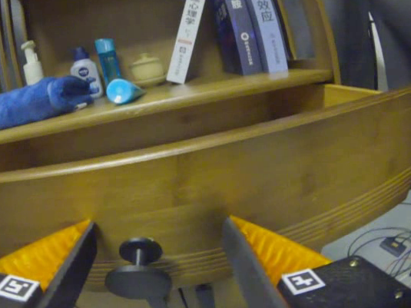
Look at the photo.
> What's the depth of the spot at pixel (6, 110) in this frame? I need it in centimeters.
approximately 27.9 centimeters
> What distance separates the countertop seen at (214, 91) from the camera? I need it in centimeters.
approximately 29.5 centimeters
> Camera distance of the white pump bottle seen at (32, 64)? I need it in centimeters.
approximately 41.9 centimeters
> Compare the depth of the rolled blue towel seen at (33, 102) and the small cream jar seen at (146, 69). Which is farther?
the small cream jar
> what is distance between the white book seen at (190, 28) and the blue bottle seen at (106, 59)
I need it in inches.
approximately 7.9 inches
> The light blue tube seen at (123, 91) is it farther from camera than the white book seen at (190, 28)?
no
